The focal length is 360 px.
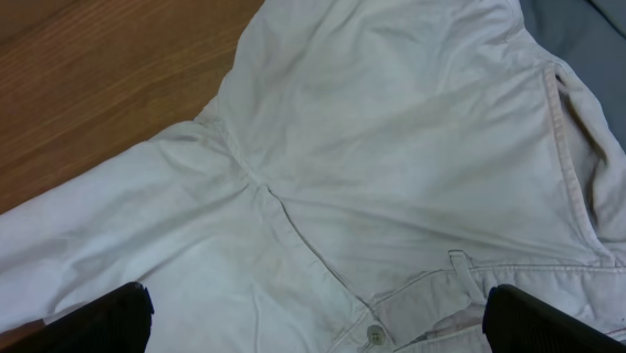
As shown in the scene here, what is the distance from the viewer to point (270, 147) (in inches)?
14.78

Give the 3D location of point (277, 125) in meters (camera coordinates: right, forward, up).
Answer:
(-0.037, 0.376, 0.053)

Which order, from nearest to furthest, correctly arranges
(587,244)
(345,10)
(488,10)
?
(587,244)
(488,10)
(345,10)

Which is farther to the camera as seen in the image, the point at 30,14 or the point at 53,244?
the point at 30,14

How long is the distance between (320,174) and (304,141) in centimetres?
3.8

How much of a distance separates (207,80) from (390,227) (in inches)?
10.04

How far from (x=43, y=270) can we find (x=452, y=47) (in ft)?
1.564

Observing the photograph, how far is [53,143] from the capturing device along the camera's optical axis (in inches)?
16.49

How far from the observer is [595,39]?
28.9 centimetres

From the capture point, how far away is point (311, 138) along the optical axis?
36.4cm

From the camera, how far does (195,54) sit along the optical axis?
410mm

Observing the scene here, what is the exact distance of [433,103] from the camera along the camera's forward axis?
13.19 inches

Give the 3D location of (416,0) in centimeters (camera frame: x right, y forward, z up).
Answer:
(10.1, 34.5, 17.2)

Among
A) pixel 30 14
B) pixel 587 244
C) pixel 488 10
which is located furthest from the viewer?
pixel 30 14

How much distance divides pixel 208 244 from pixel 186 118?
0.458 feet

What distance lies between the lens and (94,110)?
0.418m

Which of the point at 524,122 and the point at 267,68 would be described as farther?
the point at 267,68

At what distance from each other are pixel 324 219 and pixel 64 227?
0.285m

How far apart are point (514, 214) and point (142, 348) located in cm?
29.1

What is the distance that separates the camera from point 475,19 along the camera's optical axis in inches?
12.76

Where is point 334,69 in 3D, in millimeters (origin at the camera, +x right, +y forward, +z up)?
(22, 365, 110)

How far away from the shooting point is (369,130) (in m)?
0.350

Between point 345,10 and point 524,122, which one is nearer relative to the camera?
point 524,122
